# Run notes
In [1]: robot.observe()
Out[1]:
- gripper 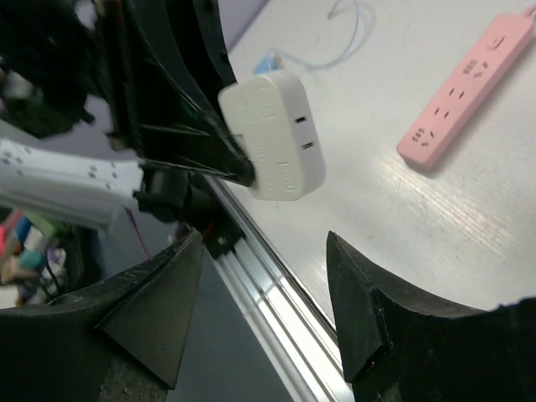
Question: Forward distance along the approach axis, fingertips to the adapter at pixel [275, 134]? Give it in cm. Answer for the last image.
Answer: Approximately 4.6 cm

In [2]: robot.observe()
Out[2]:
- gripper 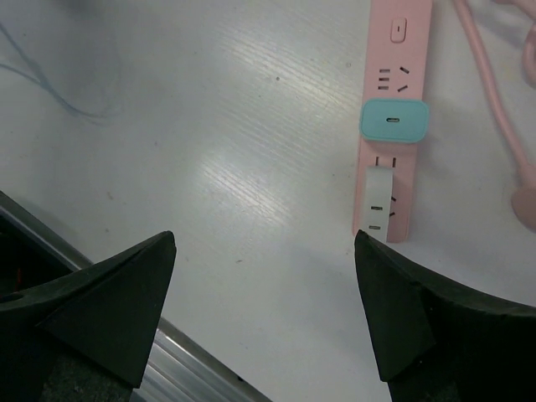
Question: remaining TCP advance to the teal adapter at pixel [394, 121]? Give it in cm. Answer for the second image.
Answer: Approximately 9.7 cm

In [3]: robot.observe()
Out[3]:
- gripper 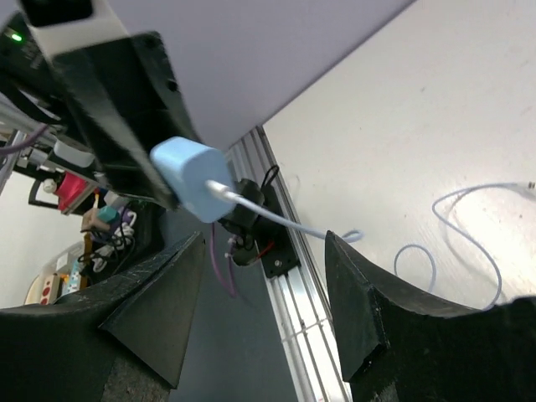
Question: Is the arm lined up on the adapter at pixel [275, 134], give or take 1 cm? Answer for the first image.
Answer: No

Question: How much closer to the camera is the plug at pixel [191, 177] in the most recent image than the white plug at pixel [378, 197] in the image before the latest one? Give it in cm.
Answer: 3.3 cm

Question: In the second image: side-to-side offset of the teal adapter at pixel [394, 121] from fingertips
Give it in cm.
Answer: Right: 8.3 cm

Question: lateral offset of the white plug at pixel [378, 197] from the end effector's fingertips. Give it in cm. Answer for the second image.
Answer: Right: 7.2 cm

